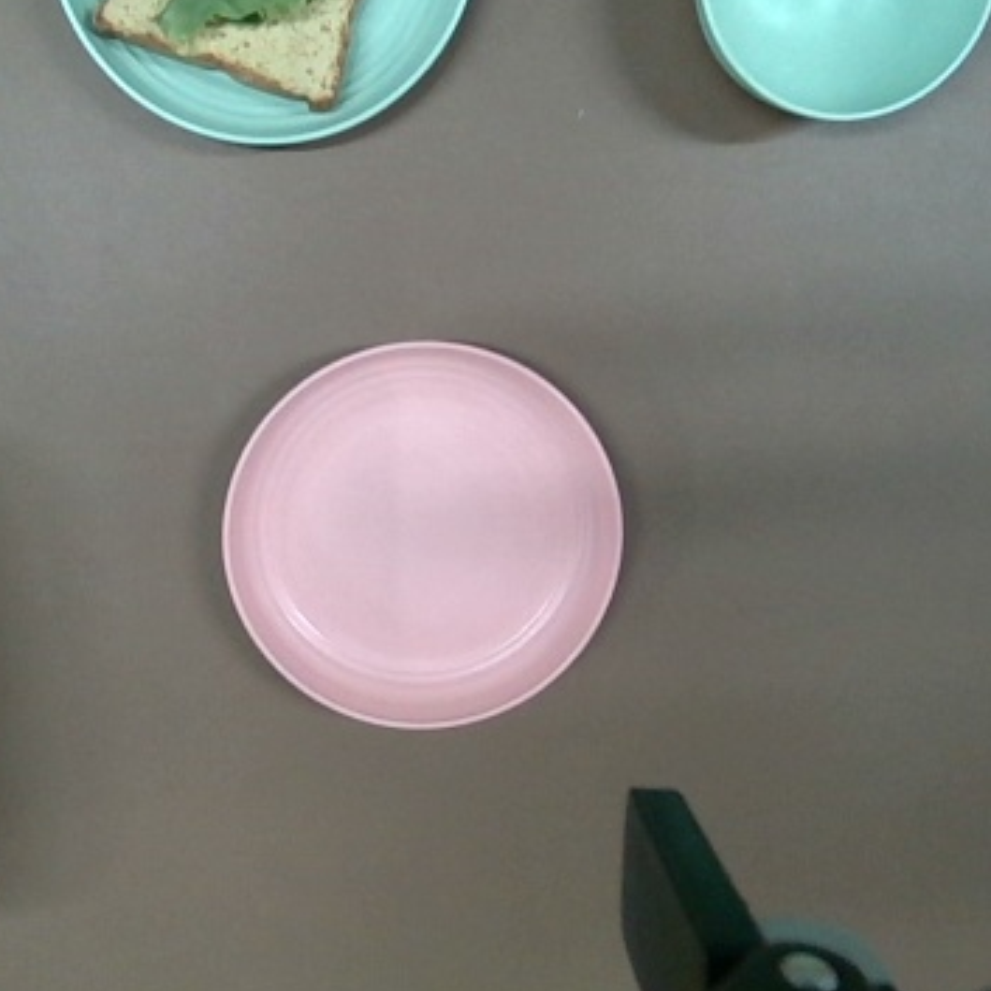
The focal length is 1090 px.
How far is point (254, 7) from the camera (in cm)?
48.9
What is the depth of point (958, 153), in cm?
53.6
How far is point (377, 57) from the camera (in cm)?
51.5
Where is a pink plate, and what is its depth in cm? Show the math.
Location: (425, 501)
Edges: (225, 534), (621, 534)
Size in the image = 621 - 225 = 396 px
Physical size ~ 19.9 cm
Distance from the camera = focal length * physical size / size in the image = 1090 * 19.9 / 396 = 54.8 cm
